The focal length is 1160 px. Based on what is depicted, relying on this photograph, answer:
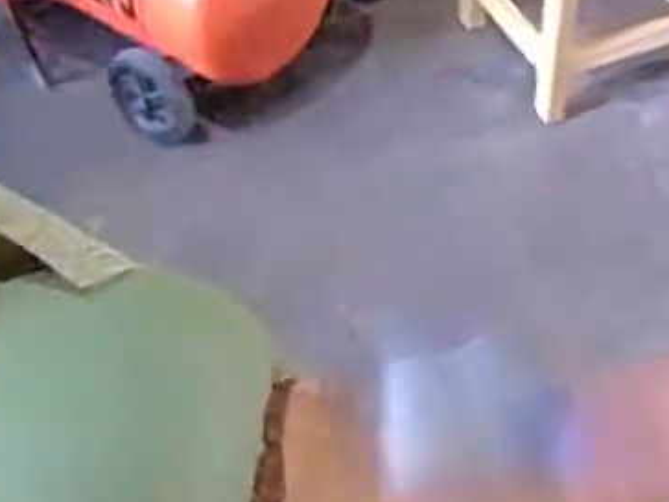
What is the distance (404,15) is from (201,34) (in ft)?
1.29

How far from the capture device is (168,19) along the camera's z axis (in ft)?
5.37

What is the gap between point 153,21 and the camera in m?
1.64

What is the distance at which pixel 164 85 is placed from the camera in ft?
5.64

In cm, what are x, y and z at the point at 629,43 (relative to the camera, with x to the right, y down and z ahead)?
(44.1, -31.0, 170.6)

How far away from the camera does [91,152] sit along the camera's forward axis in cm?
191.8

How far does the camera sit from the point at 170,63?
5.531 feet

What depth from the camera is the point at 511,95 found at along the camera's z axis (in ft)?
5.71

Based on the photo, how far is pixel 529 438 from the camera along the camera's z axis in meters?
0.34

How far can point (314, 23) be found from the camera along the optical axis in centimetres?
177.9

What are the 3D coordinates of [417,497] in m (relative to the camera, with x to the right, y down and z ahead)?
(0.024, 0.071, 0.347)

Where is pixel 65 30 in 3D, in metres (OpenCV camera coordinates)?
(-0.440, -0.360, 1.877)

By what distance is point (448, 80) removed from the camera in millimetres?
1773

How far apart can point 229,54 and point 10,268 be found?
121.6 cm
